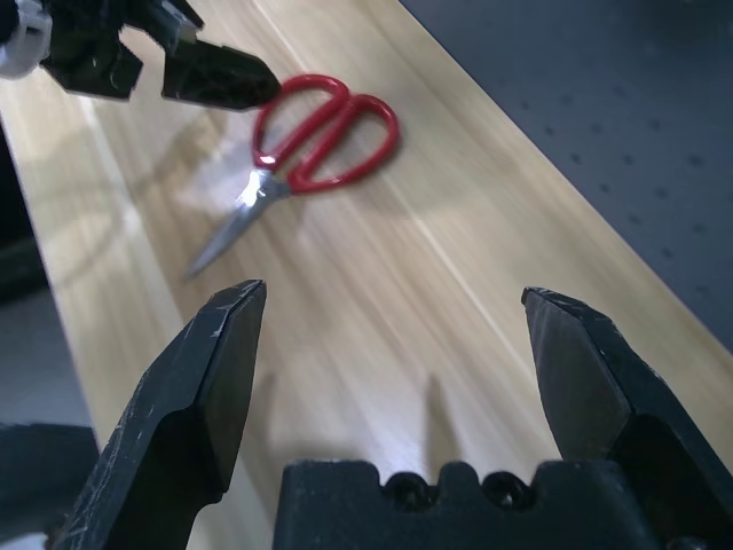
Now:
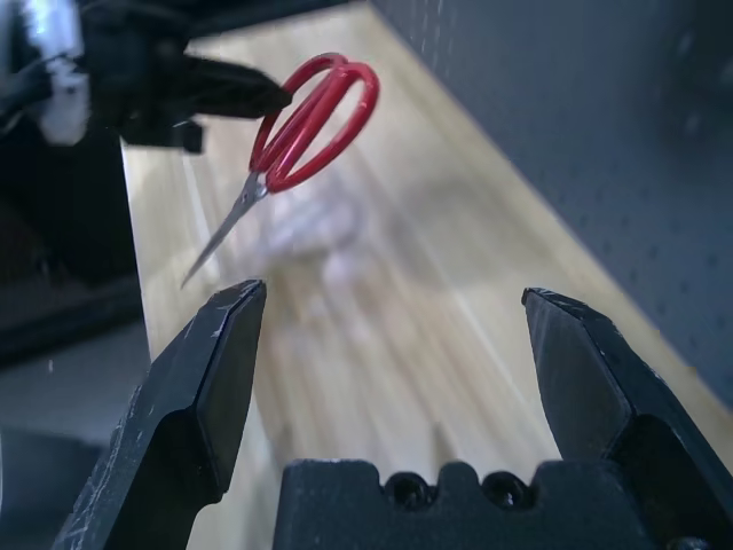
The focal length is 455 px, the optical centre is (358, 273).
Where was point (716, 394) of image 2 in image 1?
[673, 300]
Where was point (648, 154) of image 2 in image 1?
[614, 43]
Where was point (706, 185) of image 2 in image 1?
[678, 74]
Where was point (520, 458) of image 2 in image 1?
[490, 388]
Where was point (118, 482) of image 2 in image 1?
on the gripper
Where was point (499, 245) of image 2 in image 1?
[450, 162]
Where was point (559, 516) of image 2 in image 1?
on the gripper
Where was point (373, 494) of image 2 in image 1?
on the gripper
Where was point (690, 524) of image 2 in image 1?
on the gripper
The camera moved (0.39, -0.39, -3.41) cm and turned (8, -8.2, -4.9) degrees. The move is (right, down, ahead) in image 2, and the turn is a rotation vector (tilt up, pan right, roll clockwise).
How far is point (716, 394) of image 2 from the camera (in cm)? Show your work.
In image 1: (673, 300)
Lens distortion: small
With the camera's turn undone = (673, 300) rotated by (-8, 8.2, 4.9) degrees = (783, 406)
Parallax in x = 783 - 716 = 67 px
Pixels from centre = 783 - 358 = 425 px
Depth = (focal length * move right - pixels from centre * move ahead) / parallax = (455 * 0.39 - 425 * (-3.41)) / 67 = (177.45 - (-1449.25)) / 67 = 1626.7 / 67 = 24.3 cm
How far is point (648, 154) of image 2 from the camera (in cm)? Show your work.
In image 1: (614, 43)
Lens distortion: small
With the camera's turn undone = (614, 43) rotated by (-8, 8.2, 4.9) degrees = (707, 126)
Parallax in x = 707 - 648 = 59 px
Pixels from centre = 707 - 358 = 349 px
Depth = (focal length * move right - pixels from centre * move ahead) / parallax = (455 * 0.39 - 349 * (-3.41)) / 59 = (177.45 - (-1190.09)) / 59 = 1367.54 / 59 = 23.2 cm
